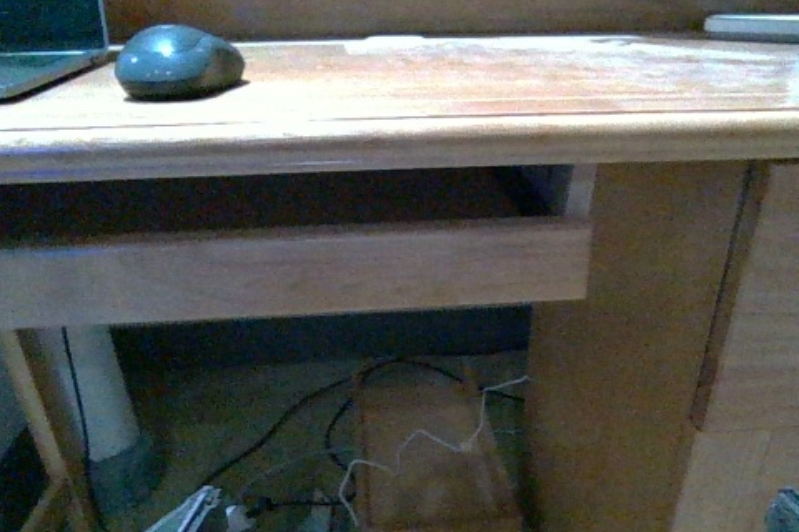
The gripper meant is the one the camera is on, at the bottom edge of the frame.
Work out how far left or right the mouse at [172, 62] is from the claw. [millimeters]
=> 161 mm to the left
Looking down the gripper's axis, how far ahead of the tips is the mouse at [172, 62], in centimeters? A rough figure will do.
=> about 34 cm
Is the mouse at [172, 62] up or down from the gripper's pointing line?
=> up
